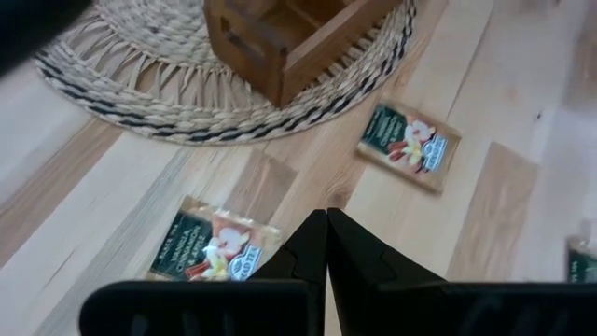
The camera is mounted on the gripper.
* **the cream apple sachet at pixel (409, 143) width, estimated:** 0.073 m
